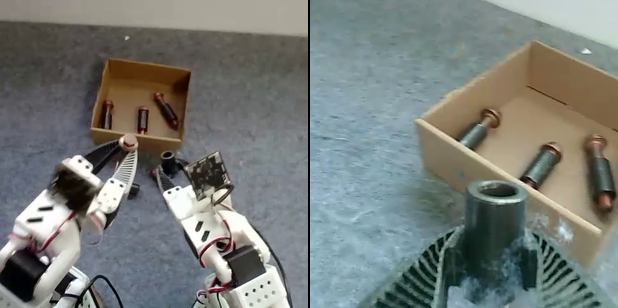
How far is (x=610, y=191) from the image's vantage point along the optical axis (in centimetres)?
27.0

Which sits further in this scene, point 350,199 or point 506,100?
point 506,100

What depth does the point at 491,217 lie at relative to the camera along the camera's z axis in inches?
4.17

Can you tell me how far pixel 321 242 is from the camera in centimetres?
26.6

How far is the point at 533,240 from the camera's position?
11.4cm

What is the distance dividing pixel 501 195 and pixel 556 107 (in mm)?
264

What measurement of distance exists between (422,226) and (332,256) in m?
0.06

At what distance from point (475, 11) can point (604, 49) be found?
17.7cm

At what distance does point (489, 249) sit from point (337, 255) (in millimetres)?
180

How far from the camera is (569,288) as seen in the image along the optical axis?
91 millimetres

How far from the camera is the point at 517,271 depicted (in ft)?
0.37

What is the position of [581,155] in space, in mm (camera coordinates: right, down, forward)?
(103, 1, 316)

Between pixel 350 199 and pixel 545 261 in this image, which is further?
pixel 350 199

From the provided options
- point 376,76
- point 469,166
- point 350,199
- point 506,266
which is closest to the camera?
point 506,266

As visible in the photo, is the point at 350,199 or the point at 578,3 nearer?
the point at 350,199

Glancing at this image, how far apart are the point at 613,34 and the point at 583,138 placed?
7.08 inches

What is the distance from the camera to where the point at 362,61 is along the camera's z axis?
418mm

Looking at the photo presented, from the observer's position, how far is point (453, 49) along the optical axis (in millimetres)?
435

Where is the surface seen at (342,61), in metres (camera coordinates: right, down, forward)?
(-0.127, -0.098, 0.417)

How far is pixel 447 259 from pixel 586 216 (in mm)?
190

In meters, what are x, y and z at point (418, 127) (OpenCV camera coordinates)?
(-0.032, -0.019, 0.278)

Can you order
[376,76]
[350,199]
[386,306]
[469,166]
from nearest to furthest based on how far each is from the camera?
1. [386,306]
2. [469,166]
3. [350,199]
4. [376,76]

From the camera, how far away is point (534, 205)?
22.9 centimetres
